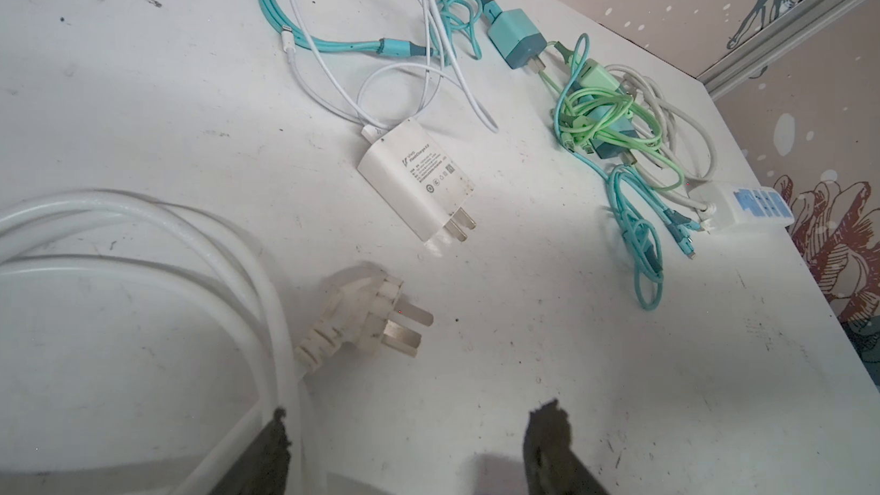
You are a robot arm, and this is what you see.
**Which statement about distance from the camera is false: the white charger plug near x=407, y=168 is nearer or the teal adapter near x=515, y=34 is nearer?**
The teal adapter is nearer

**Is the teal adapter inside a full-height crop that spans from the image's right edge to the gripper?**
Yes

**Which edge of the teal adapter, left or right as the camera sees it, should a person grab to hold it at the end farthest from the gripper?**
Right

